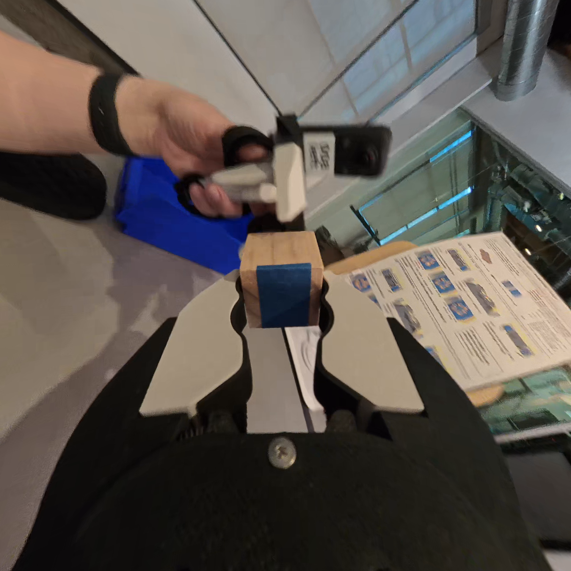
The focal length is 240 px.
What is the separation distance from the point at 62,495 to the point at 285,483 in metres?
0.044

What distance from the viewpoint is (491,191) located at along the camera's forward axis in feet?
12.845

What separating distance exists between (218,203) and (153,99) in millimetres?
95

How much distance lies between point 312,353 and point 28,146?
577mm

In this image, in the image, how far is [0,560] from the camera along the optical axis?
0.534ft

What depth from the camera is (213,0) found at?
188.0 cm

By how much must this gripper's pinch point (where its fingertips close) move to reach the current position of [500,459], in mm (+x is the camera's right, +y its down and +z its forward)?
(48, 44, -93)

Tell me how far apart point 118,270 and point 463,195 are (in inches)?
244.71

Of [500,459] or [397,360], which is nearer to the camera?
[500,459]

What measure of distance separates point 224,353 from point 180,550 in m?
0.045

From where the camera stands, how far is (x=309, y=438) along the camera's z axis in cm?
5.2

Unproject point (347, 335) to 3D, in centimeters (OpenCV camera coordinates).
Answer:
(2.2, 1.8, 8.6)

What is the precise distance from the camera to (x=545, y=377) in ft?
13.814

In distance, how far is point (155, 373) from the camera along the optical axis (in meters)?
0.072

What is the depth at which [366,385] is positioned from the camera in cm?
6.8

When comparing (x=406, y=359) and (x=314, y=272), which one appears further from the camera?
(x=314, y=272)

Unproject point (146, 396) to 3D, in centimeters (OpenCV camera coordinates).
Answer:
(-3.8, 3.0, 6.5)

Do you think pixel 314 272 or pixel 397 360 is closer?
pixel 397 360

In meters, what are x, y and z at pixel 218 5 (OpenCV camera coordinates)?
(-0.535, -2.231, 1.911)

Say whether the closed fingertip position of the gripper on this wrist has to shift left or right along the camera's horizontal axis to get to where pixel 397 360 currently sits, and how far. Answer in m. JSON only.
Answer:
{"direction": "right", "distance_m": 0.036}

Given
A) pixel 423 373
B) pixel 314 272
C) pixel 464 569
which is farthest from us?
pixel 314 272

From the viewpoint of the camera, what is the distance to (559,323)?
443mm

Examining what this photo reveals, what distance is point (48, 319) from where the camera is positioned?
24.4 cm

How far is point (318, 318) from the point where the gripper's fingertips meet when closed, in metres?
0.036

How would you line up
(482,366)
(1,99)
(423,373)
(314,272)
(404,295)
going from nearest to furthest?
(423,373) → (314,272) → (1,99) → (482,366) → (404,295)

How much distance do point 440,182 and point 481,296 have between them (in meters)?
5.004

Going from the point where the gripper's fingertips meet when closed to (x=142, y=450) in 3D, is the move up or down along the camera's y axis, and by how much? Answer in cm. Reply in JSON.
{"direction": "down", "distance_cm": 4.3}
